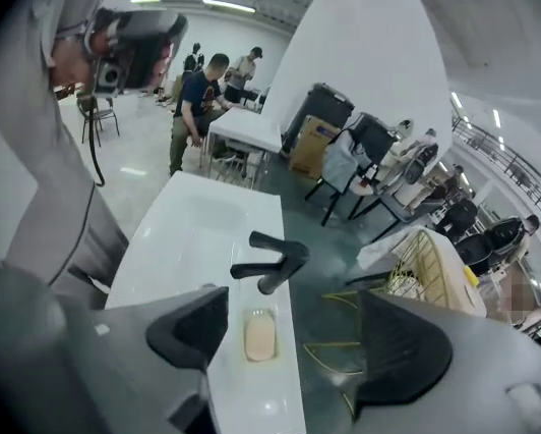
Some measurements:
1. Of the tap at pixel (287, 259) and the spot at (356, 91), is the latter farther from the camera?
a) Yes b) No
a)
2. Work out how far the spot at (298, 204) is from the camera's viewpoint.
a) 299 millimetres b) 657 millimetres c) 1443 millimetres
c)
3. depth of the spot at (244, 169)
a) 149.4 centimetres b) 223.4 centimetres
a)
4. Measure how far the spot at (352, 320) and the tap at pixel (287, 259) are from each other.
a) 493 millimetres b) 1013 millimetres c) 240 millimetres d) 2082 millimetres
b)
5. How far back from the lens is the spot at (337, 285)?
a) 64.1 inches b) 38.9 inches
b)
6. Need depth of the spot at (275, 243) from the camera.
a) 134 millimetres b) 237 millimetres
b)
